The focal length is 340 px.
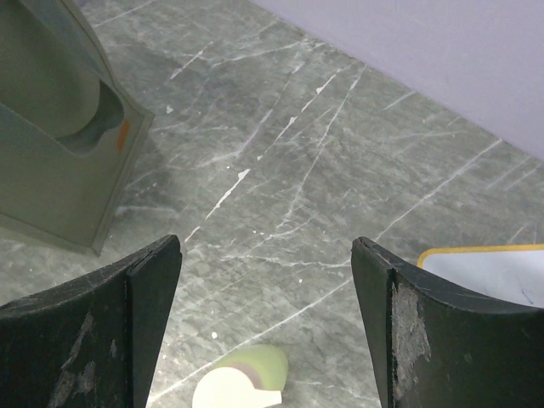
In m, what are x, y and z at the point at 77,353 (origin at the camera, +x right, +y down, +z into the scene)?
(-0.042, 0.032, 0.069)

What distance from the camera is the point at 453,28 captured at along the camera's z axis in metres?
0.425

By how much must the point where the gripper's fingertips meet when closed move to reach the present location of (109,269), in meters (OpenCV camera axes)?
(-0.047, 0.004, -0.051)

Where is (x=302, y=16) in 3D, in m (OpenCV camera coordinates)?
(0.042, -0.326, 0.585)

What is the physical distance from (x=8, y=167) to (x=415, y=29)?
0.520 m

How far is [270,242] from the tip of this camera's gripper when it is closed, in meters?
0.321

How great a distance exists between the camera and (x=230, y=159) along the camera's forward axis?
51.7 centimetres

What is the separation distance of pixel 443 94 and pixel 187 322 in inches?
19.79

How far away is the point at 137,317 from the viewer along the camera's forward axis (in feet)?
0.324

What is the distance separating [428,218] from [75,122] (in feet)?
1.499

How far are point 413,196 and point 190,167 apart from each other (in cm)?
33.4

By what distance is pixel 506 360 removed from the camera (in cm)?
5.6

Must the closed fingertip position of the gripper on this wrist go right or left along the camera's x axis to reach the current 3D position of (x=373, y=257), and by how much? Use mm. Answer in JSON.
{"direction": "right", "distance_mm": 37}

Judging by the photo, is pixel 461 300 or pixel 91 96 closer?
pixel 461 300

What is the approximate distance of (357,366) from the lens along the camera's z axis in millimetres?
406

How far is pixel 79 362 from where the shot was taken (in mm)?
70

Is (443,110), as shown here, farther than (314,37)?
No

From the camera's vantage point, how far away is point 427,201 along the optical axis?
474mm

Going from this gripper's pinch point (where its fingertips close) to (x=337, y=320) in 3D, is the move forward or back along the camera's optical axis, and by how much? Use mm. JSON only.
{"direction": "forward", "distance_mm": 277}

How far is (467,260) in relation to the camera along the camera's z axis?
1.262 ft

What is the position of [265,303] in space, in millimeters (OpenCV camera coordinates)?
(-17, 134, 439)

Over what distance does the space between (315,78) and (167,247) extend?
499mm

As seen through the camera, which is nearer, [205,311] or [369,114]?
[205,311]

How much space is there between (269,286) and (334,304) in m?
0.089

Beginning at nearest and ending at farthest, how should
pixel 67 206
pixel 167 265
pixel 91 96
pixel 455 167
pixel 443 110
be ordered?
pixel 167 265, pixel 91 96, pixel 67 206, pixel 455 167, pixel 443 110

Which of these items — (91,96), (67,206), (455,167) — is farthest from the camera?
(455,167)

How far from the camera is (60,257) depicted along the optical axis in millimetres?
478
